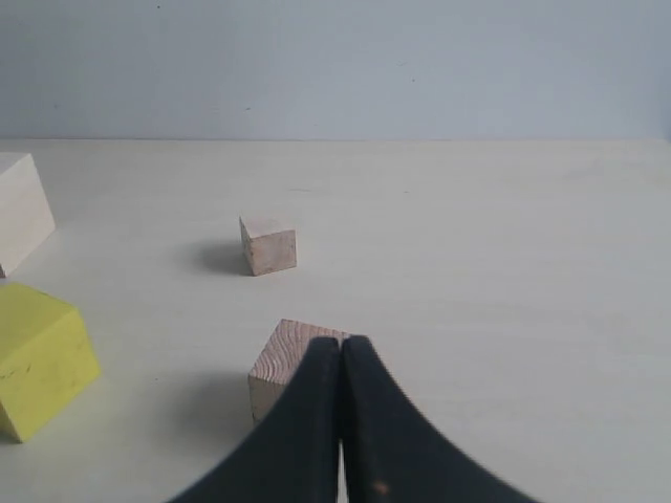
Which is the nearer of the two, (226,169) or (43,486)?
(43,486)

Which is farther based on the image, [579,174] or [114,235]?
[579,174]

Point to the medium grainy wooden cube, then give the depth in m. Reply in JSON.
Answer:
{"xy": [280, 371], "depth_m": 0.284}

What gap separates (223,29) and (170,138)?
162 mm

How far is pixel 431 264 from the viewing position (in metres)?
0.451

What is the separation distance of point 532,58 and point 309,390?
0.624 m

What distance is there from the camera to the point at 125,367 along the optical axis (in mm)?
353

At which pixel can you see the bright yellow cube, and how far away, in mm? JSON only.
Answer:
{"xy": [41, 359], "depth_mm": 300}

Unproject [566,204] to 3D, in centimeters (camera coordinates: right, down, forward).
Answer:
(24.0, -2.8, 53.6)

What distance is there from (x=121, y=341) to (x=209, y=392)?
8.6 cm

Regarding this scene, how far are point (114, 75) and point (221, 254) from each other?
32.3cm

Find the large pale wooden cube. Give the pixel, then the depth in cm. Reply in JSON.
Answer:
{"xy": [21, 213], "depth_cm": 45.7}

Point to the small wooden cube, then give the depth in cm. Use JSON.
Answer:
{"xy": [269, 246], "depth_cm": 42.5}

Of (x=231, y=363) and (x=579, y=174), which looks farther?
(x=579, y=174)

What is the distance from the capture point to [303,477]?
66 mm

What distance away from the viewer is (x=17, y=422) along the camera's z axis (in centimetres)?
29.6

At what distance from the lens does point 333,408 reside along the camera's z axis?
0.089m

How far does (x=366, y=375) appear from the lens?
0.096 m

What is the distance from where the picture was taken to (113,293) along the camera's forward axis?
16.50 inches

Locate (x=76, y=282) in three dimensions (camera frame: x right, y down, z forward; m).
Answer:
(-0.213, 0.042, 0.431)

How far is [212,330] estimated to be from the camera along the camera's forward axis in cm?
38.3
